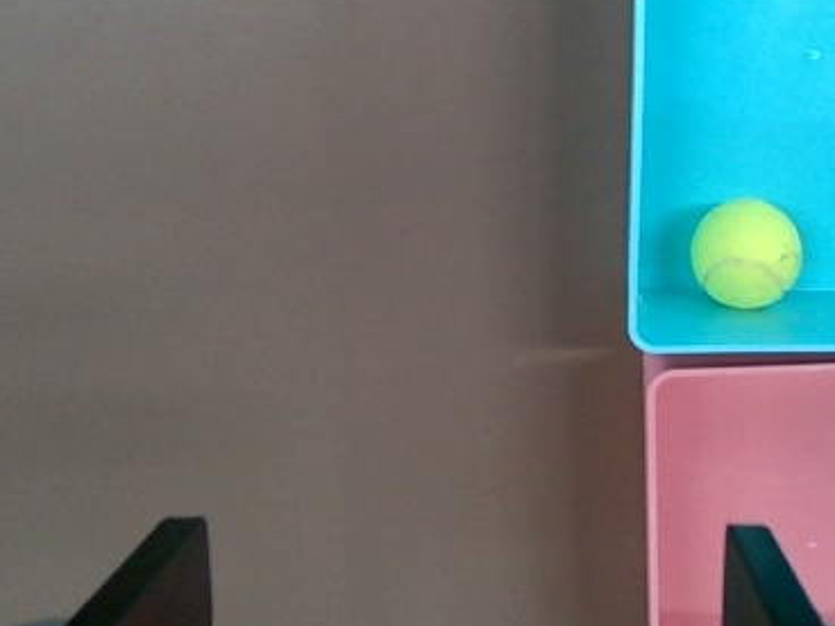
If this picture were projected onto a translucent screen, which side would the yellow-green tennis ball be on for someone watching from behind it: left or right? left
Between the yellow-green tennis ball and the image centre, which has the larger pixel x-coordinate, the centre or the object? the object
